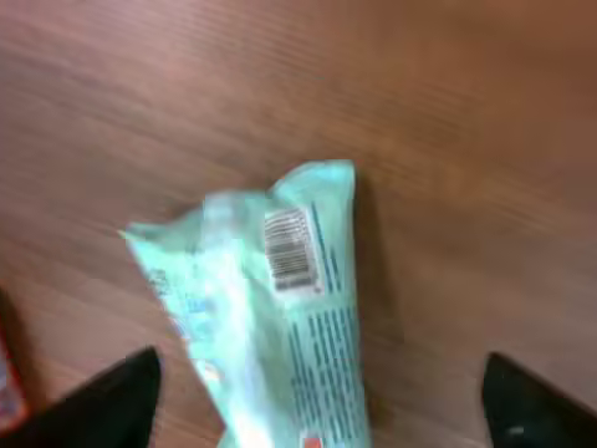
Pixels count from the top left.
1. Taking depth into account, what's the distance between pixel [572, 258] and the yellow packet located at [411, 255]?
No yellow packet in this image
